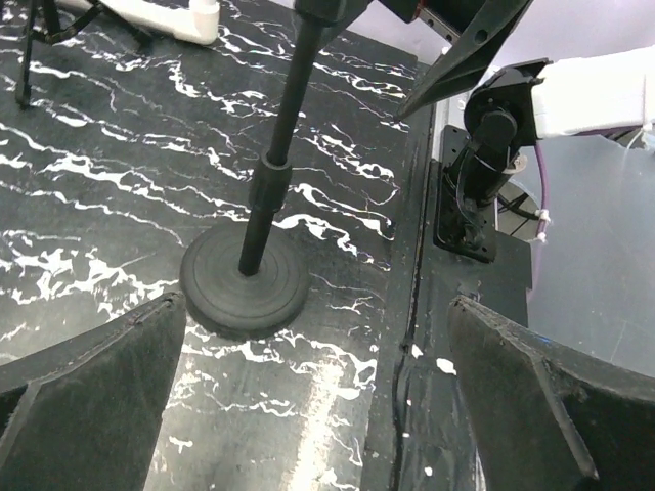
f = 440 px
Check whether the distance from the camera to the spot at pixel (162, 307) is below 22 cm. Return a boolean.
True
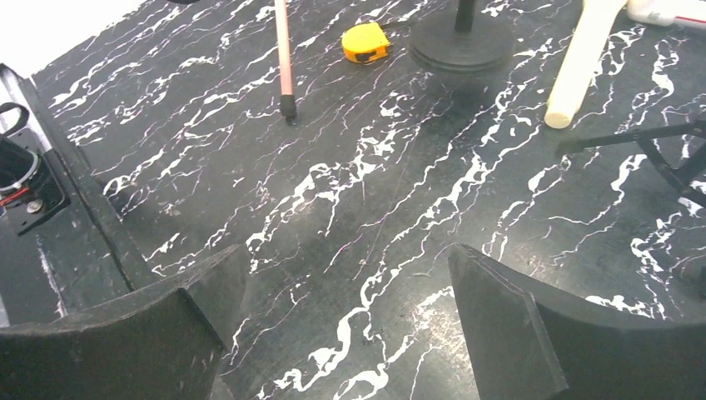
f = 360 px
Check whether the distance from the camera to the spot at pixel (373, 187) is below 30 cm. Return a boolean.
False
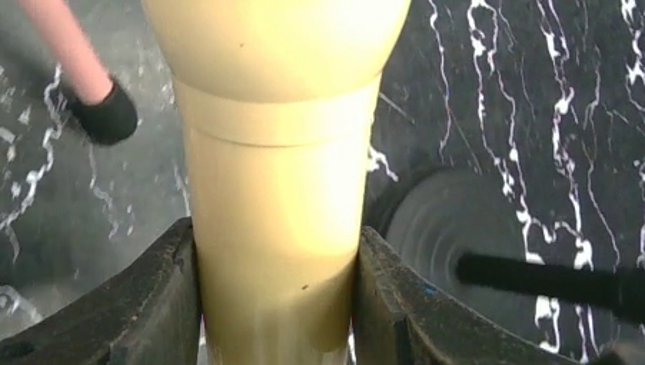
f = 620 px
Check whether the distance from the camera to the spot at pixel (135, 309) is below 20 cm. Return a boolean.
True
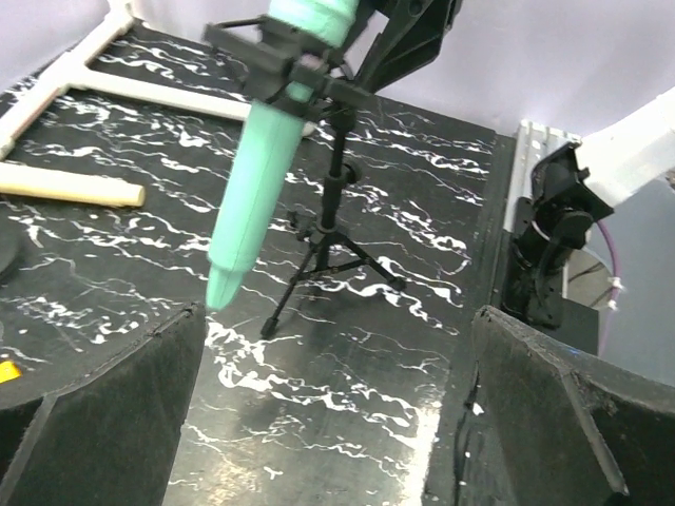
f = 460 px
Check whether the distance from the camera to the spot at pixel (595, 239) is below 110 cm. Return a boolean.
True
